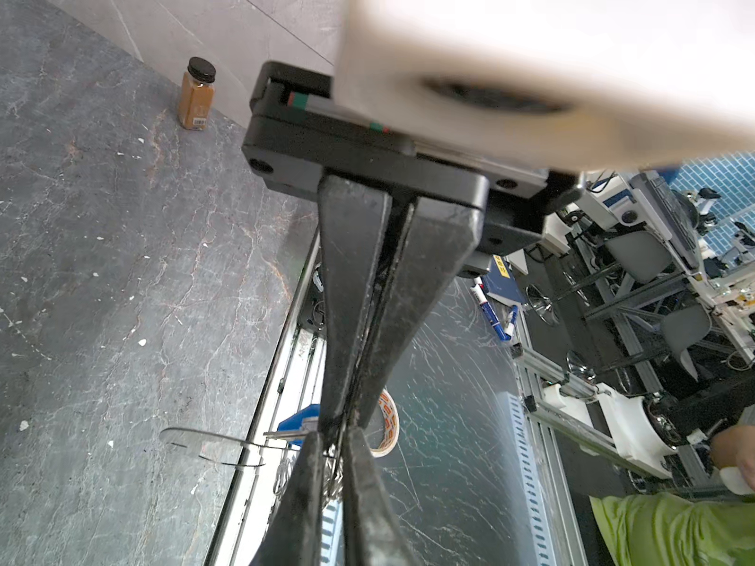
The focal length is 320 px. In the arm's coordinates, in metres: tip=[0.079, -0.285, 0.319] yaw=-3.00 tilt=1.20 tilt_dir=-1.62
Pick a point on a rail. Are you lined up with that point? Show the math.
Rail: at (278, 352)
Spot straight below the gripper: (187, 521)
Offset right in the image ≈ 0.073 m
Offset up in the image ≈ 0.178 m
Image right, in the arm's axes = (cos(yaw), sin(yaw)) = (cos(-3.00), sin(-3.00)) = (-0.990, -0.141)
Image up, in the arm's axes = (-sin(yaw), cos(yaw)) = (0.141, -0.990)
Move = offset right · image right + offset up · image up = 0.073 · (-0.990, -0.141) + 0.178 · (0.141, -0.990) = (-0.047, -0.187) m
Goal = tip + move = (0.079, -0.285) + (-0.047, -0.187) = (0.032, -0.472) m
Length of the move = √((-0.047)² + (-0.187)²) = 0.193 m
Lined up (within 0.02 m)? 0.193 ≥ 0.02, so no
